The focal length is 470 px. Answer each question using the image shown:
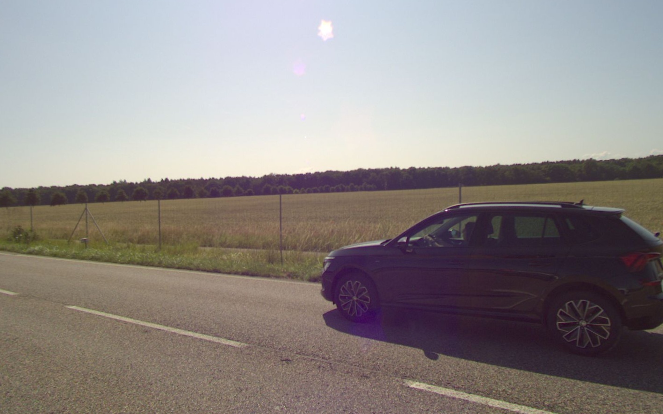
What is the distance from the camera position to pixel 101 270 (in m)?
14.2

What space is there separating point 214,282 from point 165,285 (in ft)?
3.78

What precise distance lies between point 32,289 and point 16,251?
13.9 m

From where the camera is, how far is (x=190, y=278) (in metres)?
11.7

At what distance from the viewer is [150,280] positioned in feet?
37.7

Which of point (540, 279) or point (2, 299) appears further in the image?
point (2, 299)

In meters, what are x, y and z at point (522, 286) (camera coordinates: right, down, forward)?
(2.03, 0.82, 5.10)

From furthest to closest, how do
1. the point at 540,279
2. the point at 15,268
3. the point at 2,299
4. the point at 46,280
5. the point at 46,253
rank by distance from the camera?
1. the point at 46,253
2. the point at 15,268
3. the point at 46,280
4. the point at 2,299
5. the point at 540,279

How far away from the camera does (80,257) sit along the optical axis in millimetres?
16436

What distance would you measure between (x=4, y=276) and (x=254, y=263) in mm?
7235

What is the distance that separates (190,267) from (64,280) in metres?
3.29

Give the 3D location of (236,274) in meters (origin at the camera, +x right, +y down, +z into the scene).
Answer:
(-2.30, 1.56, 11.16)

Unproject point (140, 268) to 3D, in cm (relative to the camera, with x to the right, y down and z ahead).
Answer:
(-553, 172, 1320)

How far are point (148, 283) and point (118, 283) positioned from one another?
883 millimetres

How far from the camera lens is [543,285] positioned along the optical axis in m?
4.87

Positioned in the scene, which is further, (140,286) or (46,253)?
(46,253)

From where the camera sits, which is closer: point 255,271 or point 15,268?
point 255,271

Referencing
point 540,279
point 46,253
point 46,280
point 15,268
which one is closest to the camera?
point 540,279

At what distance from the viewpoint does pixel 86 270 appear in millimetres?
13941

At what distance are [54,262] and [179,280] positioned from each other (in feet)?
25.0

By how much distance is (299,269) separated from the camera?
472 inches

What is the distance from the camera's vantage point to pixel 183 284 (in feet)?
35.7

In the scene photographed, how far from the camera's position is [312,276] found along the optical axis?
1091 cm
